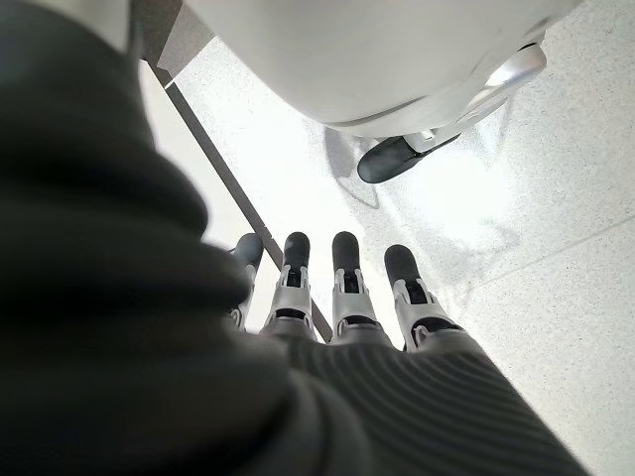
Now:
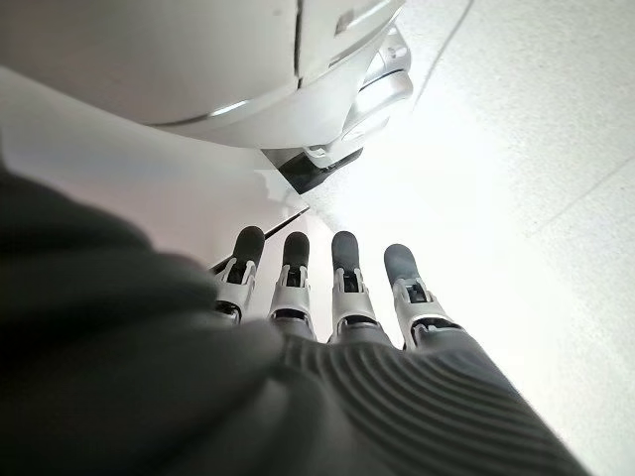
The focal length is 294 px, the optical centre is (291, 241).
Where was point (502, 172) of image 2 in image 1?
[436, 232]
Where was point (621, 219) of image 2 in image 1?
[550, 296]
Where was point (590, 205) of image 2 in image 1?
[519, 277]
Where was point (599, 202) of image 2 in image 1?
[529, 276]
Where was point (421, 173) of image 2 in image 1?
[363, 222]
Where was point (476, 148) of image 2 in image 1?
[415, 207]
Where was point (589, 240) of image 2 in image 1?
[512, 308]
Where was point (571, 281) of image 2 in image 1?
[488, 340]
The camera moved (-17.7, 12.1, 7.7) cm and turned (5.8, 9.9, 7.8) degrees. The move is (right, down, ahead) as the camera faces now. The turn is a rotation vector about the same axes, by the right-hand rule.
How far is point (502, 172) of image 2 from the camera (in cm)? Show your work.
In image 1: (436, 232)
Lens distortion: small
With the camera's turn undone = (436, 232) rotated by (-5.8, -9.9, -7.8) degrees = (377, 246)
Parallax in x = 377 - 502 = -125 px
Pixels from centre = 377 - 291 = 86 px
Depth = (focal length * move right - pixels from centre * move ahead) / parallax = (294 * (-17.7) - 86 * 7.7) / (-125) = (-5203.8 - 662.2) / (-125) = -5866 / (-125) = 46.9 cm
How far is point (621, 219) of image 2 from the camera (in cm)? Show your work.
In image 1: (550, 296)
Lens distortion: too large to triangulate
Depth by eye ~ 44.7 cm
